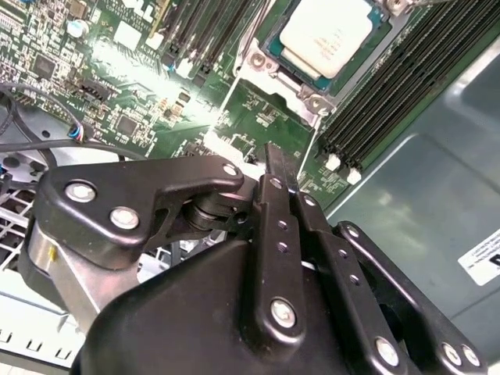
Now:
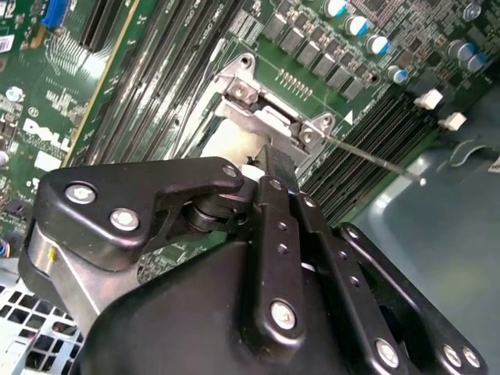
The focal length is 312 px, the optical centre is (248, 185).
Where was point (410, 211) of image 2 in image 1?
[496, 82]
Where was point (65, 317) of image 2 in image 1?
hidden
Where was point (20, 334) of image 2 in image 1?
hidden
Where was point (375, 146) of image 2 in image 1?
[460, 18]
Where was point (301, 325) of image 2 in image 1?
on the gripper
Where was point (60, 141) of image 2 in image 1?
[144, 9]
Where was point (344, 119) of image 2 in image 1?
out of view
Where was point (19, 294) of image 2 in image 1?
hidden
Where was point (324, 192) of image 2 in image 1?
[402, 74]
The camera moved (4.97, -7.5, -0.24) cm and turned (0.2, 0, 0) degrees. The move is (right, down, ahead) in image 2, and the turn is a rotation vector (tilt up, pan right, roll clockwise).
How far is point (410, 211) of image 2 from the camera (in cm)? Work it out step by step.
In image 1: (496, 82)
Lens distortion: small
With the camera's turn undone = (496, 82) rotated by (-0.2, 0, 0) degrees = (496, 83)
Shift in y = 83 - 211 = -128 px
Pixels from centre = 83 - 185 = -102 px
Depth = (focal length * move down - pixels from centre * move ahead) / shift = (312 * (-7.5) - (-102) * (-0.24)) / (-128) = (-2340 - 24.48) / (-128) = -2364.48 / (-128) = 18.5 cm
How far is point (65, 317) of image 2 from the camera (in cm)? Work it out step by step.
In image 1: hidden, so can't triangulate
Depth by eye: about 25.7 cm
